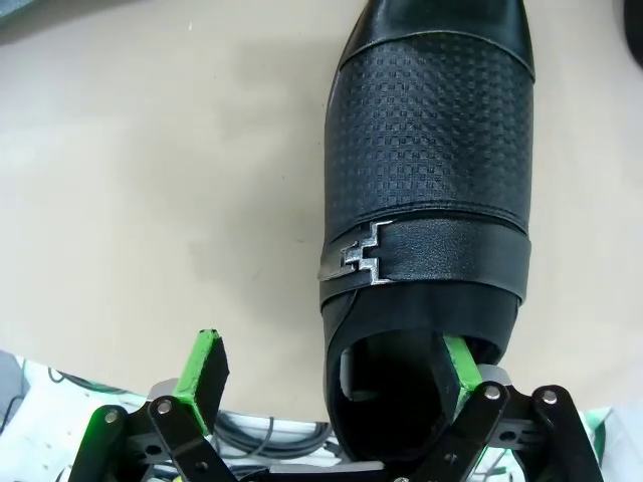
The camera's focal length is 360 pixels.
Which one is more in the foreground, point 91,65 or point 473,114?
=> point 473,114
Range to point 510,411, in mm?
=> 85
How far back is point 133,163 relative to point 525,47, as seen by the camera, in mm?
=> 63
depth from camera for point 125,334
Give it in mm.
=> 249
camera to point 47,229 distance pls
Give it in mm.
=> 216
